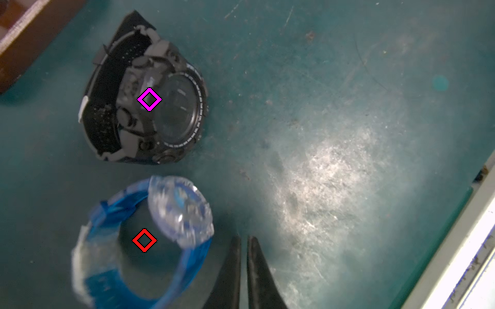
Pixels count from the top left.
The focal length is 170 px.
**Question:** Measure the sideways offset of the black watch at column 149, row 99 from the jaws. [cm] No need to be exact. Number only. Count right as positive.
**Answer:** -4

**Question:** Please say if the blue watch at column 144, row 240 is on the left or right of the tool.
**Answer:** left

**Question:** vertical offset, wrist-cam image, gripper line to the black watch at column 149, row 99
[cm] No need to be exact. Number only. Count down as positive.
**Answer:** -7

